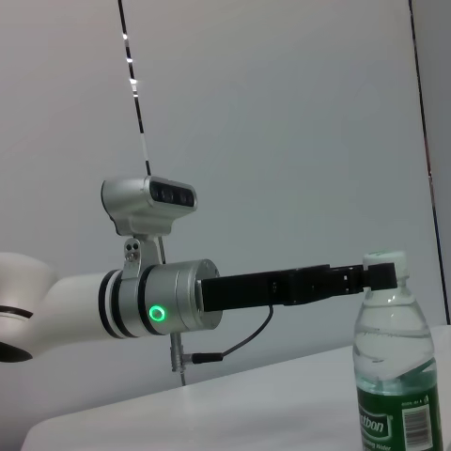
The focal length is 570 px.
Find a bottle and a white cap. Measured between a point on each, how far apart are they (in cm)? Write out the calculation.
Bottle: at (394, 349), depth ~ 41.2 cm
White cap: at (397, 258), depth ~ 41.7 cm
Offset across the image ~ 6.6 cm
Depth offset = 41.7 - 41.2 = 0.5 cm
Distance = sqrt(offset across the image**2 + depth offset**2) = sqrt(6.6**2 + 0.5**2) = 6.6 cm
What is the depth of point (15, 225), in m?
0.729
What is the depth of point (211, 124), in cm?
78.3
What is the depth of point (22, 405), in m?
0.734
